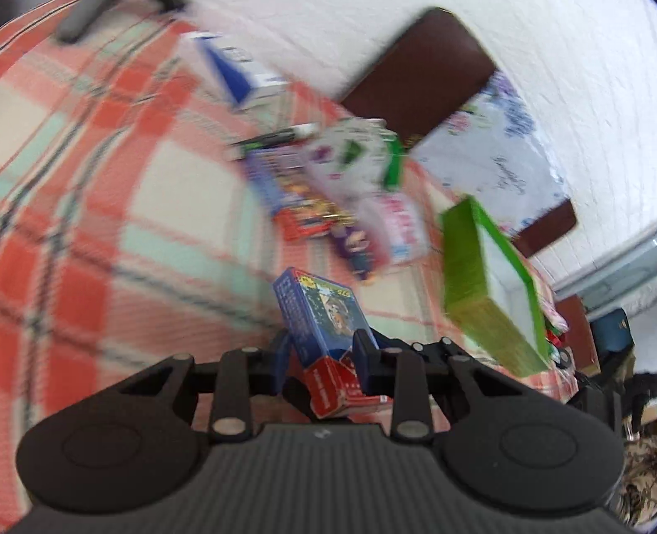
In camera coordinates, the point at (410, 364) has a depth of 9 cm.
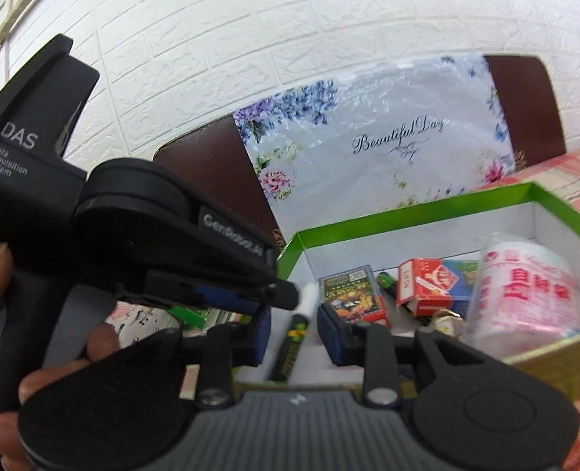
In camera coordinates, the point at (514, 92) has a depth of 38 cm.
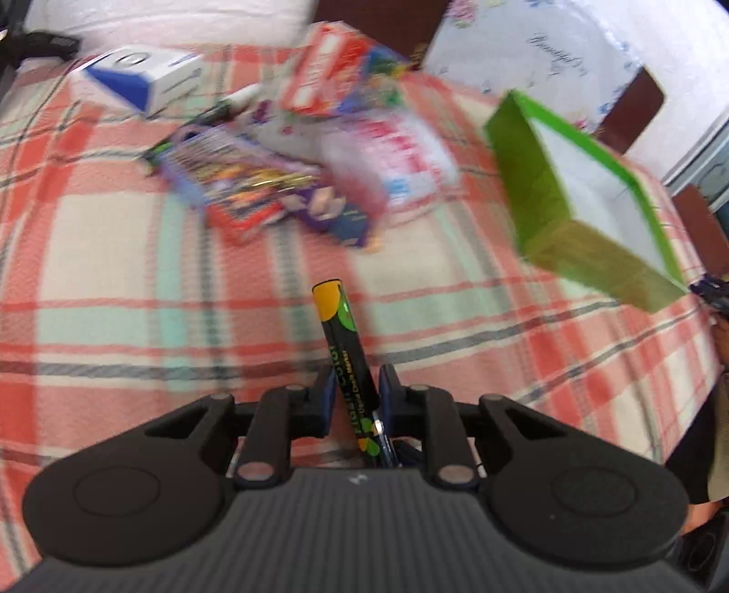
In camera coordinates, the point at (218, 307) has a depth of 17 cm.
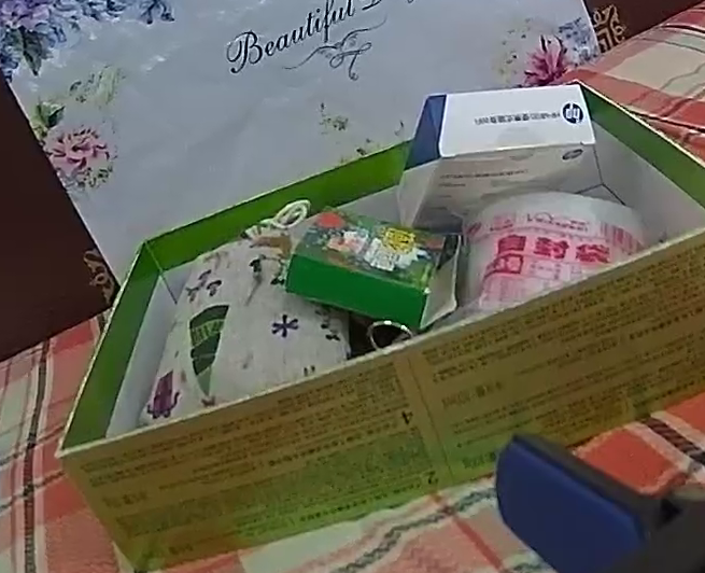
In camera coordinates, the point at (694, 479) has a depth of 25 cm.
